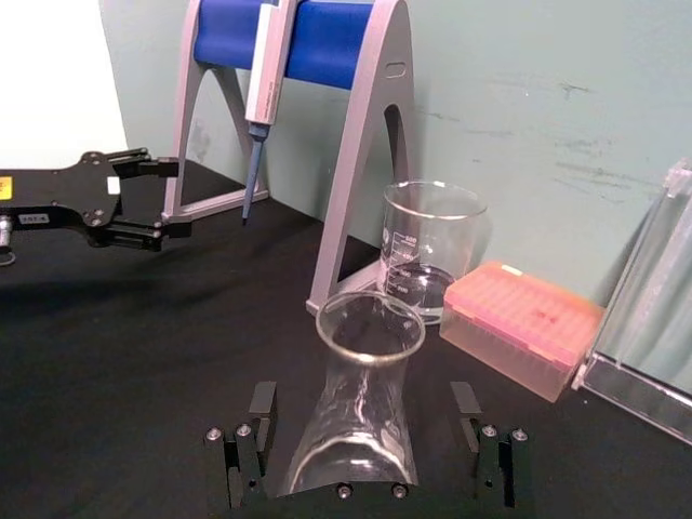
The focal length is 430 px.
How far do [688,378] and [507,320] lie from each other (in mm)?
161

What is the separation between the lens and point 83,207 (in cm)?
32.1

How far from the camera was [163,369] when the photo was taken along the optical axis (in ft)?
1.122

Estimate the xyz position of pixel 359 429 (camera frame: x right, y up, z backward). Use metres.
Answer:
(0.007, -0.076, -0.189)

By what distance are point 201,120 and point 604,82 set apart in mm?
635

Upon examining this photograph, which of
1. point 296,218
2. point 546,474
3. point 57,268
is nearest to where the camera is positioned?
point 546,474

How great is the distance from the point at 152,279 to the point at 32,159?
0.704m

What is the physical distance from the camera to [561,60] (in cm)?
34.0

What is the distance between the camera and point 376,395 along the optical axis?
17.8 centimetres

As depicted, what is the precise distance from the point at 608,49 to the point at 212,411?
39.9cm

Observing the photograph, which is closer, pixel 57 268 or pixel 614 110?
pixel 614 110

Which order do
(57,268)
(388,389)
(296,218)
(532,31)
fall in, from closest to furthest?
(388,389) < (532,31) < (57,268) < (296,218)

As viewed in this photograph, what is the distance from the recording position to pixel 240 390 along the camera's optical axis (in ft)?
1.076

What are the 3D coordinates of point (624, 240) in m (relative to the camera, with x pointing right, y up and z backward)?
(0.235, 0.016, -0.352)

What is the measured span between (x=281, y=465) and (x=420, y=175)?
325 millimetres

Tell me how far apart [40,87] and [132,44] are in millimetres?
220

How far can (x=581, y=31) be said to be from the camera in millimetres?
325

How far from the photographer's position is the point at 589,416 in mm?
328

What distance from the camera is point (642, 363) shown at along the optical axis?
14.64 inches

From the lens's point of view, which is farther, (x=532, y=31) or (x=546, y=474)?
(x=532, y=31)

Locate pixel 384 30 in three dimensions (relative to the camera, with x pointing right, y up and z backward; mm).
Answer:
(32, 178, -328)

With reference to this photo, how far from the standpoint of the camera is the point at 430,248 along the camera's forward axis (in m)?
0.373

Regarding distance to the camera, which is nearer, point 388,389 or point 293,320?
point 388,389
